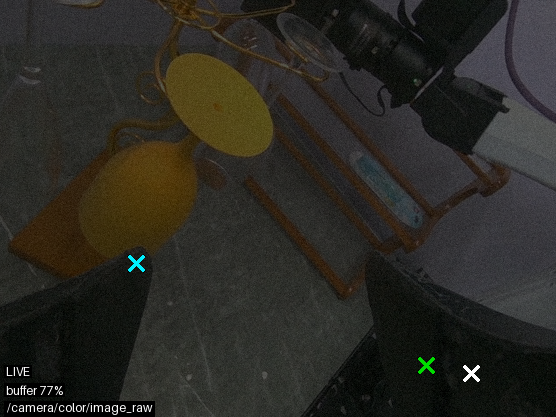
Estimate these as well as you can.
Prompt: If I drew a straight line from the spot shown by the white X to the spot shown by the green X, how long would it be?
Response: Approximately 0.022 metres.

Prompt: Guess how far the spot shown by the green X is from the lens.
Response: Approximately 0.091 metres.

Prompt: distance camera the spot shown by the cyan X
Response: Approximately 0.131 metres.

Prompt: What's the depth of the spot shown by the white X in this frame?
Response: Approximately 0.070 metres.

